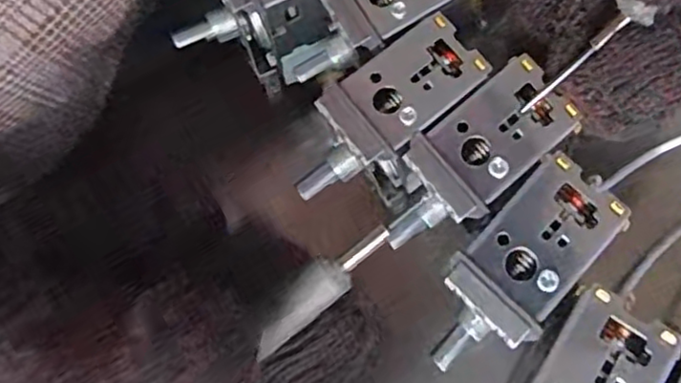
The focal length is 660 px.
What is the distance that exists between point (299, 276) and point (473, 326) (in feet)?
0.14

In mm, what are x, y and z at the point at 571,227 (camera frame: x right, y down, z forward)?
(50, 8, 138)

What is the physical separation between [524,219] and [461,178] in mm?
17

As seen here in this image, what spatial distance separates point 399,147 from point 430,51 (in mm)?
26

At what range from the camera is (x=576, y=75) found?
0.452ft

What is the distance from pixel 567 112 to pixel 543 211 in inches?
0.92

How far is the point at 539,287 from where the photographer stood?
0.449 feet

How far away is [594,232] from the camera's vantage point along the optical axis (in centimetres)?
13.6

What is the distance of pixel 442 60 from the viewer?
15.4 cm

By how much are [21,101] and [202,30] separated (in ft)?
0.15

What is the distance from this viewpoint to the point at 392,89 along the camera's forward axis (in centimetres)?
15.3

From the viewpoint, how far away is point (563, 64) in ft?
0.47

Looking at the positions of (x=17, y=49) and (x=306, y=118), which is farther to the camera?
(x=306, y=118)

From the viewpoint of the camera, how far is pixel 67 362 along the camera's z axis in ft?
0.42

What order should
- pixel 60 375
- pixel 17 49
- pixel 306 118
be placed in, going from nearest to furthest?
1. pixel 60 375
2. pixel 17 49
3. pixel 306 118

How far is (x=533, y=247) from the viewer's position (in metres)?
0.14

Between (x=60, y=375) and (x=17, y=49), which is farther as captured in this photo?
(x=17, y=49)

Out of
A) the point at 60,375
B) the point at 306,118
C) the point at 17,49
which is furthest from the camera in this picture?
the point at 306,118

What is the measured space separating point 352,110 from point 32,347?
0.247 feet

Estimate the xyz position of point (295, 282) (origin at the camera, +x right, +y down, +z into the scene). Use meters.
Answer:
(-0.008, 0.019, 0.152)

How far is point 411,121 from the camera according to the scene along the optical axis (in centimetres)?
15.0

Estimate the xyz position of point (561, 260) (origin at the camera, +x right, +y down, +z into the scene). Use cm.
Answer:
(4.8, 1.5, 13.7)

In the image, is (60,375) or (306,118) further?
(306,118)
